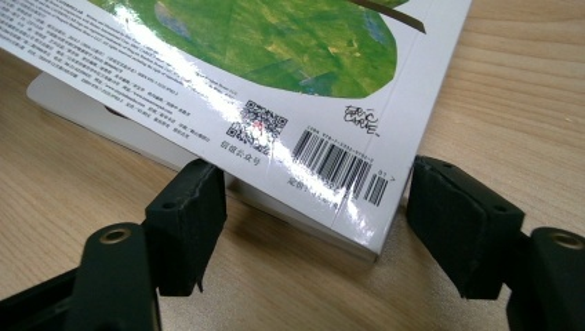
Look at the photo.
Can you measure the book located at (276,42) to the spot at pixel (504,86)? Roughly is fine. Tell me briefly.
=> Estimated: 10 cm.
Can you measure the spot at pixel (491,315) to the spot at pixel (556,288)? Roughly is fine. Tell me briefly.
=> Estimated: 5 cm.
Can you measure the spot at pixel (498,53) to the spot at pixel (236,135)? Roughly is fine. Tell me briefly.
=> Estimated: 13 cm.
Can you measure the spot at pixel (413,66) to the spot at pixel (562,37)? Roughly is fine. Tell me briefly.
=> Estimated: 8 cm.
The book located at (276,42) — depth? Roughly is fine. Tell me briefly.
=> Its depth is about 11 cm.
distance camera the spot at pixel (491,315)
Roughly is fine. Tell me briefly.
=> It's roughly 9 cm from the lens.
